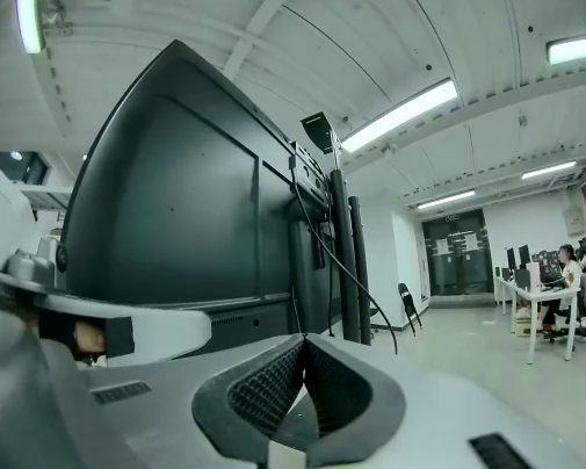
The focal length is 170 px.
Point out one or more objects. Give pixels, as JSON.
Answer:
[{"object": "cable", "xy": [349, 274]}]

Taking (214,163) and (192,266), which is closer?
(192,266)

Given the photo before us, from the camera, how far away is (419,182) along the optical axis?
3023mm

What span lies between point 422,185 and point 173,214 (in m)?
4.19

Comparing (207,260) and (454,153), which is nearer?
(207,260)

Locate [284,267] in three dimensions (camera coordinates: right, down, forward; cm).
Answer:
(-2.0, 8.0, 41.8)

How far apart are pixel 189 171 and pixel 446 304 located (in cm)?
590.8

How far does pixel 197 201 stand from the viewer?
25.8cm

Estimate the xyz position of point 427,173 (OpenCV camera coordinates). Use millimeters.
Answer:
(2472, -1182, 2678)

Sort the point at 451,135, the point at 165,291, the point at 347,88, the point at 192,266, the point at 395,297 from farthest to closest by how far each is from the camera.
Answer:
the point at 395,297 > the point at 451,135 > the point at 347,88 > the point at 192,266 > the point at 165,291

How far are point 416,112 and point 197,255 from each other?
1.84m

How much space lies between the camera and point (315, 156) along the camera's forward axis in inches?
98.39

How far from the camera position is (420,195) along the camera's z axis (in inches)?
133.34

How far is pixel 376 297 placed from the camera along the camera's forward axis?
3155 mm

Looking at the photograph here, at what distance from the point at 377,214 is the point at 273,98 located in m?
2.87

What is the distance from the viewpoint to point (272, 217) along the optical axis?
415mm

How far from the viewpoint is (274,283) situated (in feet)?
1.21

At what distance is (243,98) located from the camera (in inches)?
17.24
